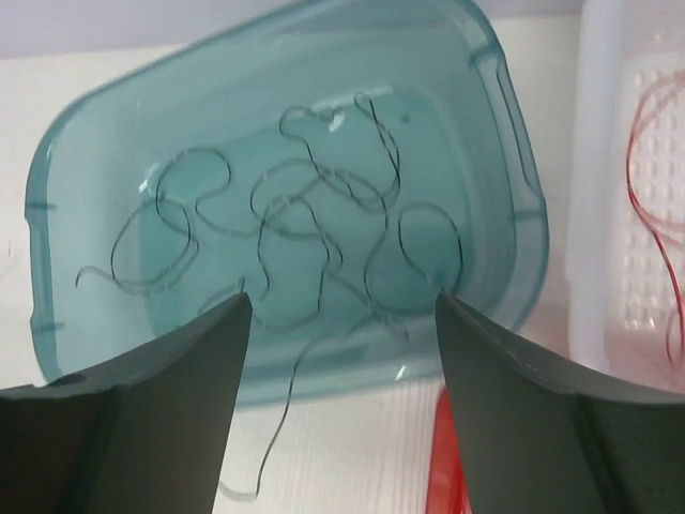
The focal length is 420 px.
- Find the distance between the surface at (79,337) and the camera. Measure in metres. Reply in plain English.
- It's 0.329 m away.
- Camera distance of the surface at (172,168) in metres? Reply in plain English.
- 0.397 m, roughly.
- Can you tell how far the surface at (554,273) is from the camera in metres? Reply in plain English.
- Approximately 0.289 m.
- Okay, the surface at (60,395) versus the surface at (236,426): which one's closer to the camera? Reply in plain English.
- It looks like the surface at (60,395) is nearer.
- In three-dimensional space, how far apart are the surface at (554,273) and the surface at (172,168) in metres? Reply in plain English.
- About 0.343 m apart.
